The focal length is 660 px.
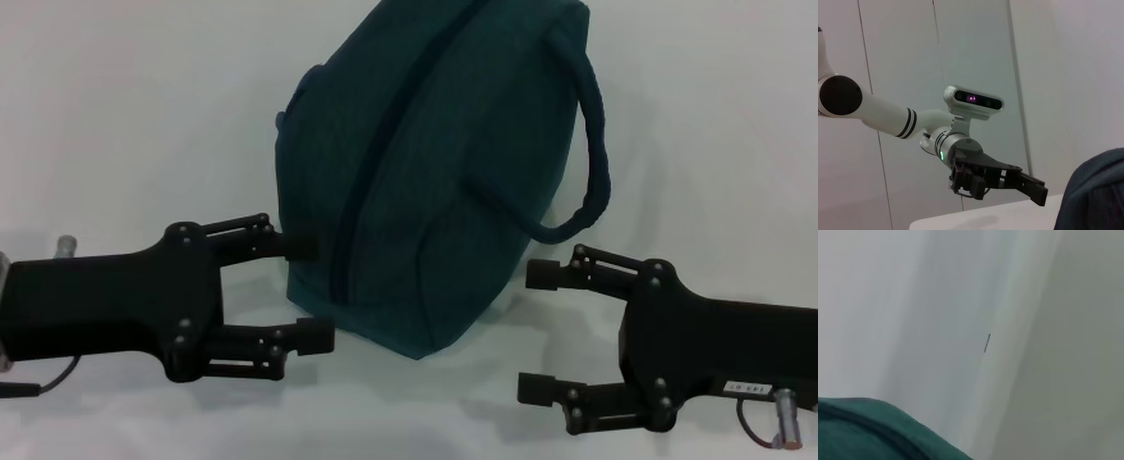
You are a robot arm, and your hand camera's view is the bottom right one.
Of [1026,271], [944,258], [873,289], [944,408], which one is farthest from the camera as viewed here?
[1026,271]

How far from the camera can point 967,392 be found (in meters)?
1.303

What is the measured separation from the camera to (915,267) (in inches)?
36.83

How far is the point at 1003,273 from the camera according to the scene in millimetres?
1286

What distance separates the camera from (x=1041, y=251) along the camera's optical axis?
1486 mm

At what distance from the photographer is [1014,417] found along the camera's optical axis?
161.4 centimetres

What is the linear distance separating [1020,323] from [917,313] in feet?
1.840

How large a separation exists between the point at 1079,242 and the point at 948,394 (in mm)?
597

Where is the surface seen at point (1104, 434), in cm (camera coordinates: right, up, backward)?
(32.3, -21.5, -158.0)

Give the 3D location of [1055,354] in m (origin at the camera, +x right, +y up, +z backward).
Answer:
(0.203, -0.022, -1.597)

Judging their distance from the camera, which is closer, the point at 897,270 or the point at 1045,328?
the point at 897,270

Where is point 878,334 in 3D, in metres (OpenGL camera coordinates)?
(-0.120, 0.013, -0.891)

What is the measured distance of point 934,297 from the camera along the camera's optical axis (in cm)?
101.9

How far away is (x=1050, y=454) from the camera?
160.2cm

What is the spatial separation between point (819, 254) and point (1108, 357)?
0.998 meters

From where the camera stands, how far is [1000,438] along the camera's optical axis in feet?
5.328

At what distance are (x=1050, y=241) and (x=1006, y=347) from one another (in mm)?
272

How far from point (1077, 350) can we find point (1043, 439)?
234 mm

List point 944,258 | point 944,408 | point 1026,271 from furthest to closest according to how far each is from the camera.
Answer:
point 1026,271 → point 944,408 → point 944,258

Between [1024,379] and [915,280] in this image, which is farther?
[1024,379]

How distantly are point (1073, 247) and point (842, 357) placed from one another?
0.909 meters

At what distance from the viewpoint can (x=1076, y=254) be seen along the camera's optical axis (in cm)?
160.1
